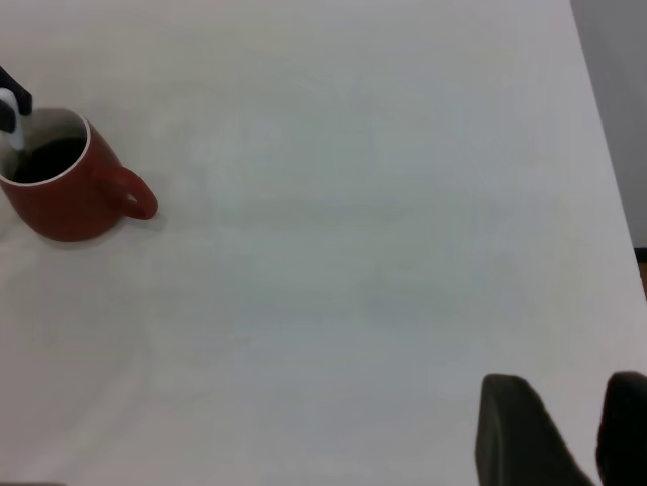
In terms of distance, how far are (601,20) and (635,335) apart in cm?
47.3

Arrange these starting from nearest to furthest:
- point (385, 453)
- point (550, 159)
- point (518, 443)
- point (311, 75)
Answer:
point (518, 443) → point (385, 453) → point (550, 159) → point (311, 75)

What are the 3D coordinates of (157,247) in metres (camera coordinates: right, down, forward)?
(-0.143, -0.001, 0.548)

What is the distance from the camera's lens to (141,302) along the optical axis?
1.711 ft

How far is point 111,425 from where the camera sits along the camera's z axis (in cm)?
47.0

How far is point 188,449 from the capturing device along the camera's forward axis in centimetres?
45.9

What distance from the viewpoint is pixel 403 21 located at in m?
0.685

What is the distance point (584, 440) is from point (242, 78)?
464 millimetres

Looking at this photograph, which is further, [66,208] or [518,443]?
[66,208]

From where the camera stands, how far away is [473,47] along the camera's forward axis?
662 mm

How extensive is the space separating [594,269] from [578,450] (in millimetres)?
155

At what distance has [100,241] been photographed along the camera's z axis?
1.814 ft

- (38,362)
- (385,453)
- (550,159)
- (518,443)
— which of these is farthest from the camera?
(550,159)

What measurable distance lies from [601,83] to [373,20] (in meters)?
0.386

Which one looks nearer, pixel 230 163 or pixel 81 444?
pixel 81 444

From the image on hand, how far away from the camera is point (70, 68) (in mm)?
662

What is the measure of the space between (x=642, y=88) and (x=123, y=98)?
28.19 inches

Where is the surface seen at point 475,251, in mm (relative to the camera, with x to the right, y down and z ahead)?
(138, 3, 538)

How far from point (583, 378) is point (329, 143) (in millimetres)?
307

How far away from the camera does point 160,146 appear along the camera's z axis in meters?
0.606

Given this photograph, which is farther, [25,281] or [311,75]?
[311,75]

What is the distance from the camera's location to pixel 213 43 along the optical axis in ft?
2.219

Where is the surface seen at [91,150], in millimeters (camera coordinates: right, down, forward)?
(-183, -79, 500)
